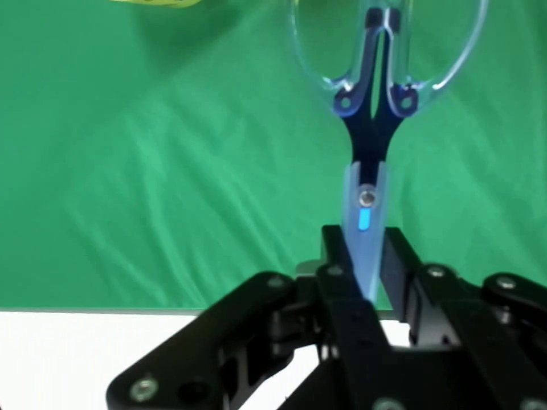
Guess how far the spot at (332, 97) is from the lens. The z-distance from the camera to the spot at (332, 97) is 14.3 centimeters.
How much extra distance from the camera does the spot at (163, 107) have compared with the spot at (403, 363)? Along the optical axis, the spot at (163, 107) is offset behind the spot at (403, 363) by 29.2 centimeters.
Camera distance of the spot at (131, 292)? The spot at (131, 292) lies at roughly 46.2 centimeters from the camera.
